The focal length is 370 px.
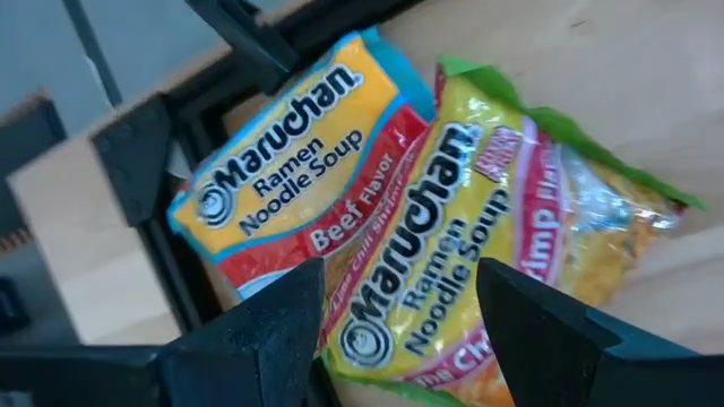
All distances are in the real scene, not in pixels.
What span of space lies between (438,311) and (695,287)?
0.12 meters

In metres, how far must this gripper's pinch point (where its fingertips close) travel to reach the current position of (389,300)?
0.03

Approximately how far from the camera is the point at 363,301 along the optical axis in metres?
0.14

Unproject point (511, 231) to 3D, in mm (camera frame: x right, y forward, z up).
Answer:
(52, 129, -8)

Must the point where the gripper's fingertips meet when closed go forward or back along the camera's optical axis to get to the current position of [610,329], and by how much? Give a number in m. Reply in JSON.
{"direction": "back", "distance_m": 0.046}

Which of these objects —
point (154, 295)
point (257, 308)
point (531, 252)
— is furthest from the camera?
point (154, 295)

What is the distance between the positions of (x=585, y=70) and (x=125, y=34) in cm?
26.2

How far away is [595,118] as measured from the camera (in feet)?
0.53

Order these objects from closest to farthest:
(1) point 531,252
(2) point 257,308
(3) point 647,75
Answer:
(2) point 257,308, (1) point 531,252, (3) point 647,75

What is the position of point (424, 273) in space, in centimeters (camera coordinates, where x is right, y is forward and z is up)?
(2.2, 13.5, -2.4)

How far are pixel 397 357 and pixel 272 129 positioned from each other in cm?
11.3

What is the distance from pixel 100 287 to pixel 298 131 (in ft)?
0.63

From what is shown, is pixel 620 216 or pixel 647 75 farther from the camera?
pixel 647 75

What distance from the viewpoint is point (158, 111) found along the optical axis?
0.648 ft

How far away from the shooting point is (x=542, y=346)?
0.07 m

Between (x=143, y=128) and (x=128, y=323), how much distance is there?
5.24 inches

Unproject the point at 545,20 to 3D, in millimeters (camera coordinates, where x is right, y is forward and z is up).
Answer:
(80, 160, 82)

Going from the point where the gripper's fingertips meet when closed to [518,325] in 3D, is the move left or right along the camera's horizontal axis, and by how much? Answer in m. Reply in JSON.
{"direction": "right", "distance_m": 0.024}

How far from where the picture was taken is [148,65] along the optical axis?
225 mm

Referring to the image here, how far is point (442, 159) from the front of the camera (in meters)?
0.13

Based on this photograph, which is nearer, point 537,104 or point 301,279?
point 301,279

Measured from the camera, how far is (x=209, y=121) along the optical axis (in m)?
0.20

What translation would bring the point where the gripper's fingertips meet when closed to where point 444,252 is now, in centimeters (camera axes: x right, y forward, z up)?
(1.8, 2.4, 0.3)

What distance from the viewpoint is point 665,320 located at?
165mm

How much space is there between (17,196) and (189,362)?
0.32m

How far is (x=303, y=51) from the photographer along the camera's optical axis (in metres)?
0.17

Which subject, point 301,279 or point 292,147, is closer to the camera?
point 301,279
